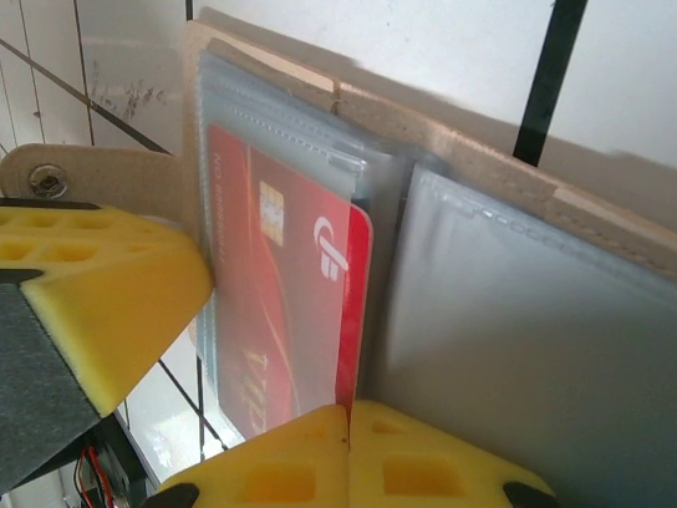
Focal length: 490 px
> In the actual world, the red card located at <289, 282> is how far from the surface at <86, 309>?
approximately 4.3 cm
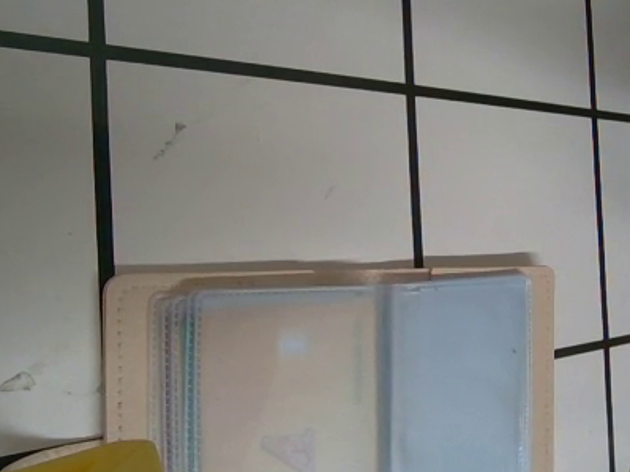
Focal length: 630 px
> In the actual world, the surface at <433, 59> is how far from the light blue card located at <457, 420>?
approximately 12.5 cm
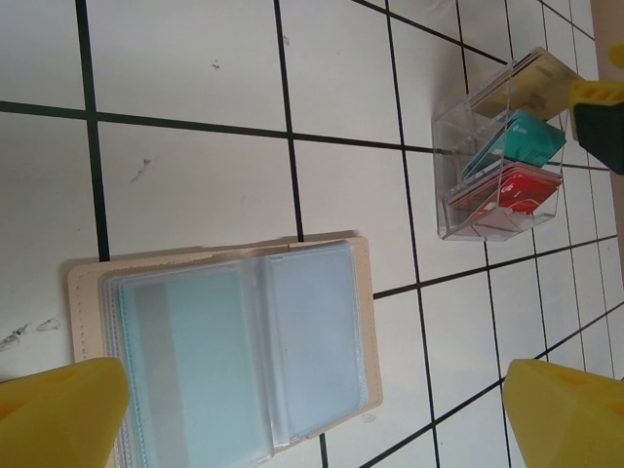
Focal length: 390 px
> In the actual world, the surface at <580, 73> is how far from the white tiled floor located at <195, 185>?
approximately 58.8 cm
